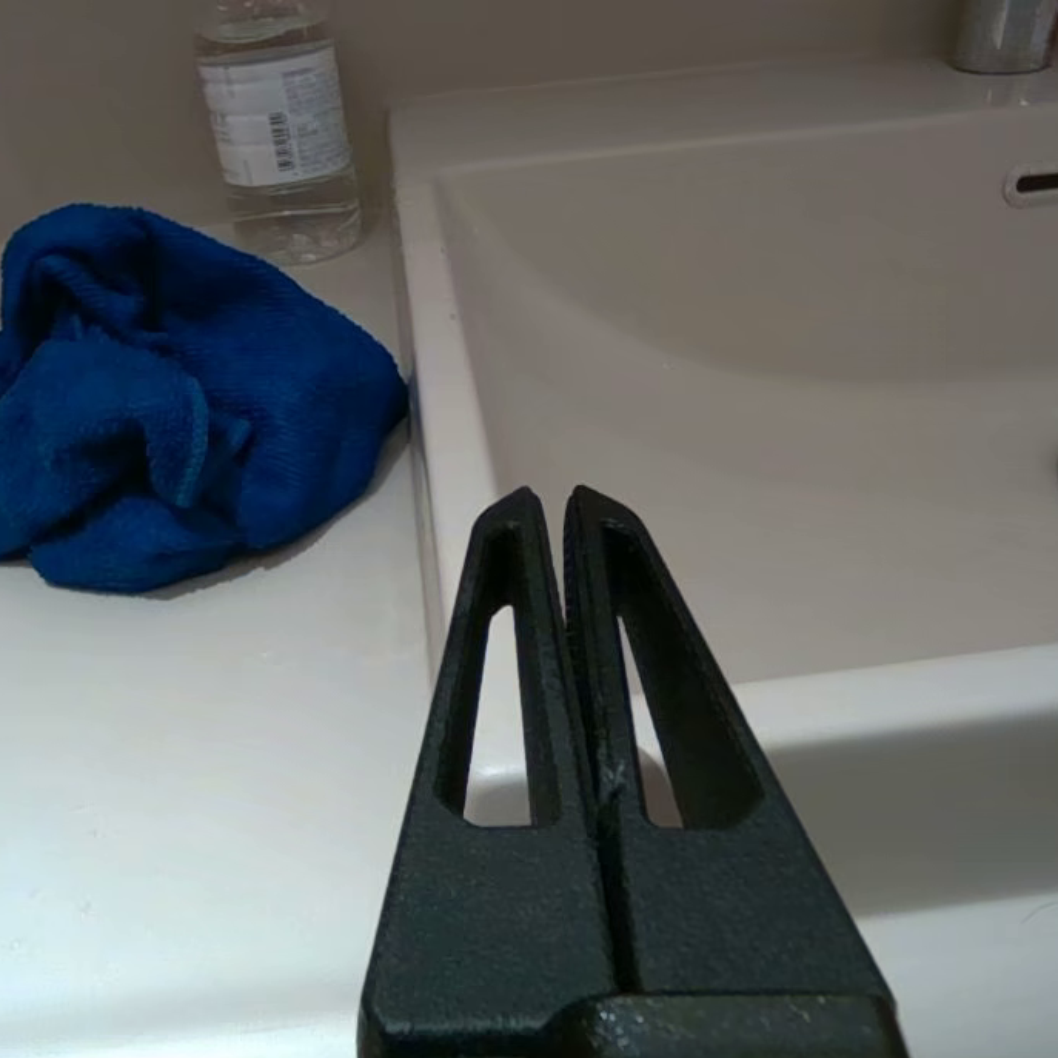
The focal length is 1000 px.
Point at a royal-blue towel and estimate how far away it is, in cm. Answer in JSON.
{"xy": [157, 401], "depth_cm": 28.5}
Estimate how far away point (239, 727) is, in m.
0.263
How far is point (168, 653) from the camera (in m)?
0.288
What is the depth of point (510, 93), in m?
0.534
